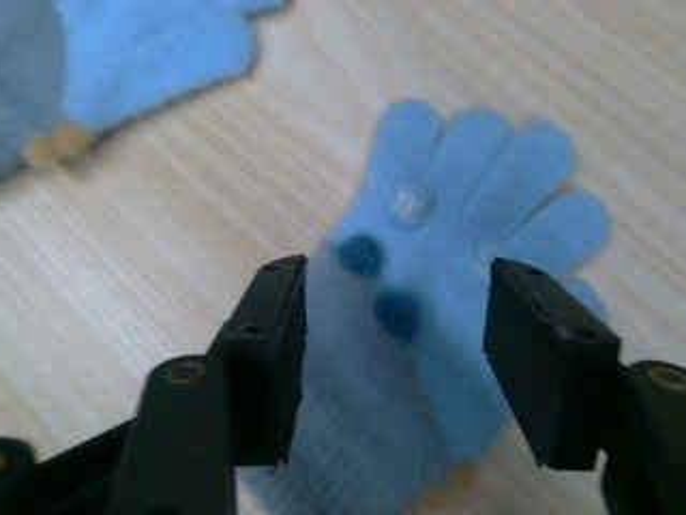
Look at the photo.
nearer item, the dotted glove at (453, 310) vs the point at (146, 174): the dotted glove at (453, 310)
range offset the point at (639, 213) behind the point at (676, 438): 0.088 meters
viewer distance to the point at (123, 237): 0.147 meters
sensor-to-point at (91, 374) distance: 0.140 meters
nearer to lens (the point at (408, 490) / the point at (123, 159)): the point at (408, 490)
distance from the point at (123, 159) to the dotted glove at (453, 310): 0.114 meters
the point at (146, 174) to the point at (91, 374) straight line: 0.064 meters
